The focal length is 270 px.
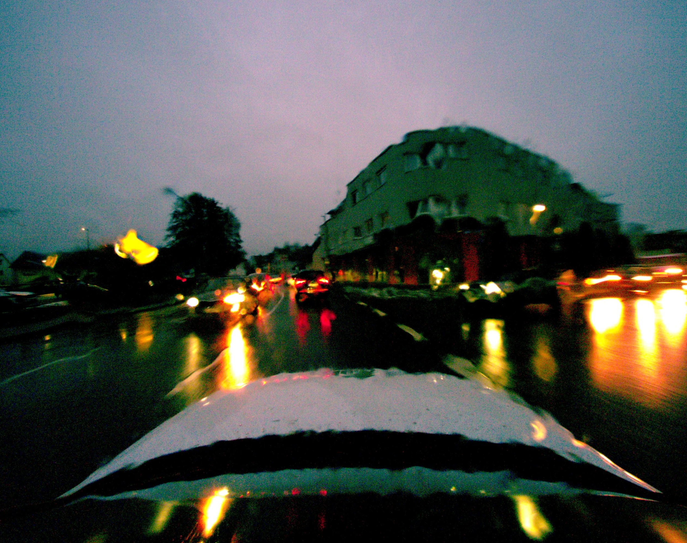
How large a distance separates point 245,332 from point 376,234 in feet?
55.7

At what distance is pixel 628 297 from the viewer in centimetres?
1454

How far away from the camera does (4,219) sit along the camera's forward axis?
49.5 feet

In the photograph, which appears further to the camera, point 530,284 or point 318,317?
point 318,317

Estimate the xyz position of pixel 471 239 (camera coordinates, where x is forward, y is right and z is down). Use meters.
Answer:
(17.39, 8.50, -2.09)

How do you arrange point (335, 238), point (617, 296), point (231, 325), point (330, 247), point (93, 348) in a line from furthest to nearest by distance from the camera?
point (330, 247)
point (335, 238)
point (617, 296)
point (231, 325)
point (93, 348)

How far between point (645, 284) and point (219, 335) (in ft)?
69.9

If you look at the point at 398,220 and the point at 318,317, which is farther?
the point at 398,220

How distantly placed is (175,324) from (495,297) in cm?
1085

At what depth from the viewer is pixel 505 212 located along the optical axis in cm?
1945

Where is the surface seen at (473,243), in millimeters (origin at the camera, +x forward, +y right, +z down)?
(17401, 8643, -1851)

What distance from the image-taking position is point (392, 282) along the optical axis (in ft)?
67.2

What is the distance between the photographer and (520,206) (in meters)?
20.3

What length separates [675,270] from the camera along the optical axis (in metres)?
18.0

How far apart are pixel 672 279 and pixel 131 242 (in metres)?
51.1

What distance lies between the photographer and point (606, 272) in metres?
15.5

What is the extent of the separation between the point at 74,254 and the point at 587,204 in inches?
2121

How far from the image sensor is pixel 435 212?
17.7 meters

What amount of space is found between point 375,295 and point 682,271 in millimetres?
23594

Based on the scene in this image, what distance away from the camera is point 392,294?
1443cm

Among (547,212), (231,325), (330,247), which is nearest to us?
(231,325)

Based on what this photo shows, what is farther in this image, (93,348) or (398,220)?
(398,220)

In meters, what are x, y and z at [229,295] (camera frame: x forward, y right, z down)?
(8.97, -3.80, 0.77)
